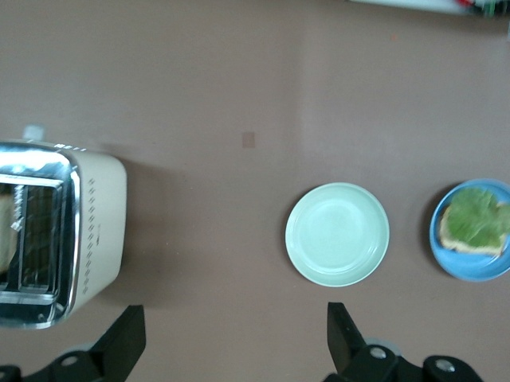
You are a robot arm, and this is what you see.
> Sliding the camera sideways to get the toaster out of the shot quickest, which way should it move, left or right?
right
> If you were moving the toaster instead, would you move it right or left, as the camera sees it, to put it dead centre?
right
